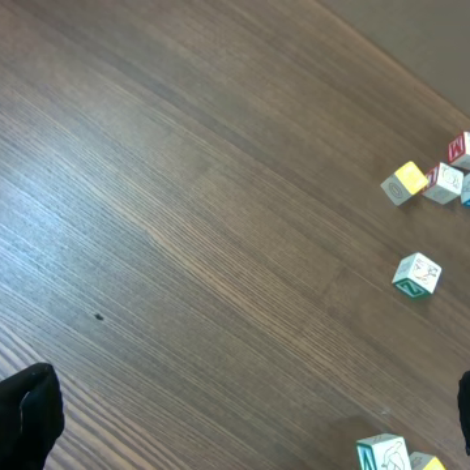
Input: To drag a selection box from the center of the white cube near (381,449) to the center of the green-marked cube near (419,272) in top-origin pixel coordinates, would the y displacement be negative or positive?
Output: negative
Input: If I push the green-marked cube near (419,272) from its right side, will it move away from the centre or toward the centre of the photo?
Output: toward the centre
